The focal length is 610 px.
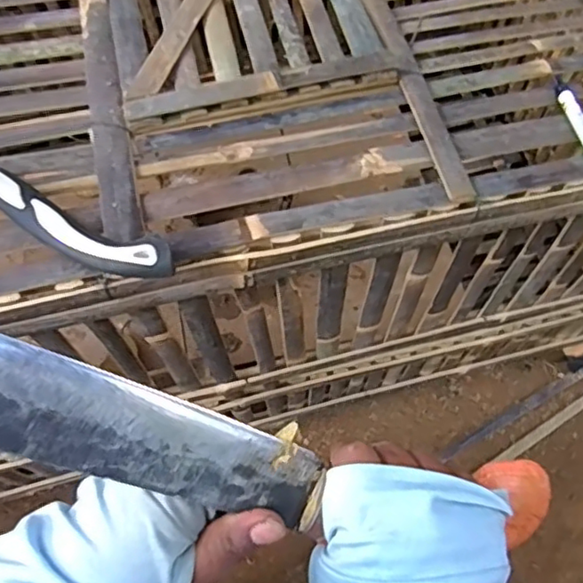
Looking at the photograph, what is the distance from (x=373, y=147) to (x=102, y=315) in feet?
1.063

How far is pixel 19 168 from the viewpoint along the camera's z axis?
0.635m

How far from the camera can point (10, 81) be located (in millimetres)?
692

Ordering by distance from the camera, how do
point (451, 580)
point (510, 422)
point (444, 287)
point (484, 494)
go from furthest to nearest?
point (510, 422) > point (444, 287) > point (484, 494) > point (451, 580)

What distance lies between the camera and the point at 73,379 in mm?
272

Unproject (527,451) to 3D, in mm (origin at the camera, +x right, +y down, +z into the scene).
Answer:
(533, 363, 1337)

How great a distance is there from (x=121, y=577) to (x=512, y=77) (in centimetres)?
65.2

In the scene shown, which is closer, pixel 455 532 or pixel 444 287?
pixel 455 532

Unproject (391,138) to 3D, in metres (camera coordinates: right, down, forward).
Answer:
(0.107, -0.163, 0.647)

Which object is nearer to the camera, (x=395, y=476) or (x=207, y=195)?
(x=395, y=476)

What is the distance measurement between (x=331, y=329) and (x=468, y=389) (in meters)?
0.702

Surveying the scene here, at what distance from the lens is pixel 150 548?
0.945 ft

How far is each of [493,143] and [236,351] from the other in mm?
723

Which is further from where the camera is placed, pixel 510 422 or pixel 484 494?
pixel 510 422

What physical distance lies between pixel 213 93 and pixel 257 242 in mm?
176

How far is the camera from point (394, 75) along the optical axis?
66.7 cm

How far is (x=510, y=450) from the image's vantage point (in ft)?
4.428

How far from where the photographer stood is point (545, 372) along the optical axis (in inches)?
55.27

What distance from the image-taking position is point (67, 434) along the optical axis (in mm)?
273

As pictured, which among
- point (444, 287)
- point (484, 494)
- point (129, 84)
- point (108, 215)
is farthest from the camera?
point (444, 287)

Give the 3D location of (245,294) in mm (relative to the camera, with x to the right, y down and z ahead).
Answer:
(-50, 4, 681)

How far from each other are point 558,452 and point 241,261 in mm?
1068

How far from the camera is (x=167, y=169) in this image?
629 millimetres
